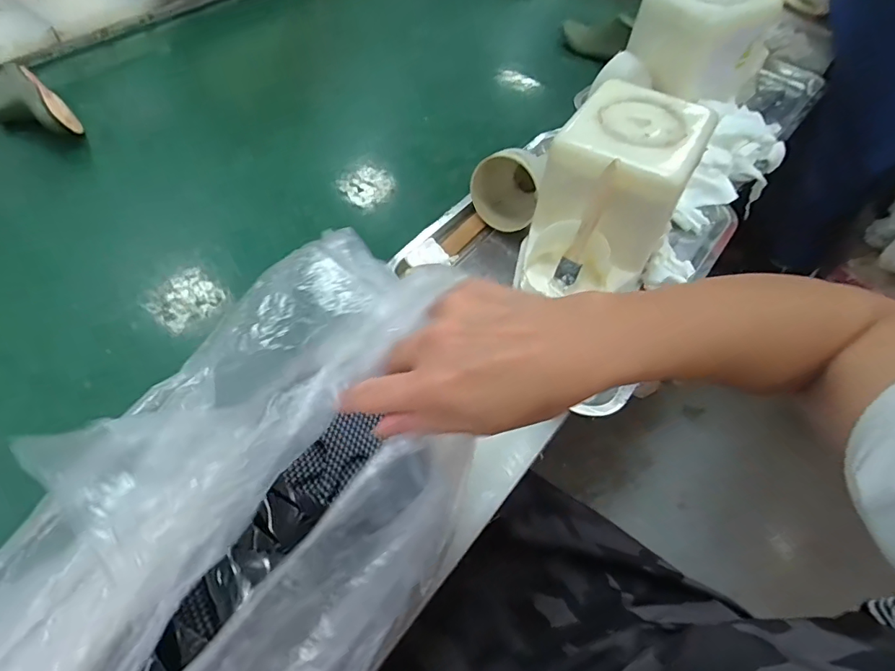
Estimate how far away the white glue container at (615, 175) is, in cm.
51.0
